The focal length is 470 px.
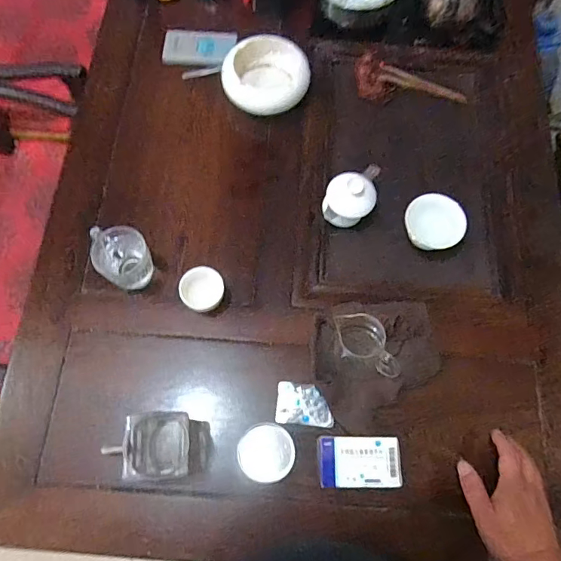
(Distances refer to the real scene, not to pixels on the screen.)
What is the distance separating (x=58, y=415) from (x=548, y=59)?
4.576ft

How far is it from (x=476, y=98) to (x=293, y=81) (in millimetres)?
336

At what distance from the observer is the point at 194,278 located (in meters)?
0.68

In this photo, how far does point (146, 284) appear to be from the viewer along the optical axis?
696mm

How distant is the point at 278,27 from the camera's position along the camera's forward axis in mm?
902

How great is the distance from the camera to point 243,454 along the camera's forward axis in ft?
2.13

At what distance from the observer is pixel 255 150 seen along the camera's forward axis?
2.627 feet

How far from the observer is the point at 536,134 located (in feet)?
2.69

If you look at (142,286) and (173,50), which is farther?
(173,50)

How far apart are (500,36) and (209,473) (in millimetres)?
908

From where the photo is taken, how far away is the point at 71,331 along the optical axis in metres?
0.69

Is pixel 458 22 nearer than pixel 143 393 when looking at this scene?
No

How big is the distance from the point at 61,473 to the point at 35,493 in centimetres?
3.9

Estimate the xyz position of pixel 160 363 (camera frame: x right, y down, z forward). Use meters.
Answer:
(-0.174, 0.120, 0.678)

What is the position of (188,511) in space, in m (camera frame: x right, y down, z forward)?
(-0.123, 0.309, 0.621)

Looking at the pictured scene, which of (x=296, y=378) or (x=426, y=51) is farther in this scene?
(x=426, y=51)

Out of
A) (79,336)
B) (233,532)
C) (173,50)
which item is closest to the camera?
(233,532)

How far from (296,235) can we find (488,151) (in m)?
0.38

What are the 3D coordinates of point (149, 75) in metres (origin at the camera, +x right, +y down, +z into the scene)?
(-0.235, -0.370, 0.837)

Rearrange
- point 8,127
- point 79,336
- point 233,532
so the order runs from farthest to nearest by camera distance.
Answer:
point 8,127
point 79,336
point 233,532

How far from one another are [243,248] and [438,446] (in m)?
0.41

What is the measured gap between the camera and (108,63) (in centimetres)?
83.5

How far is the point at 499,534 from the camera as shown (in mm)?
521
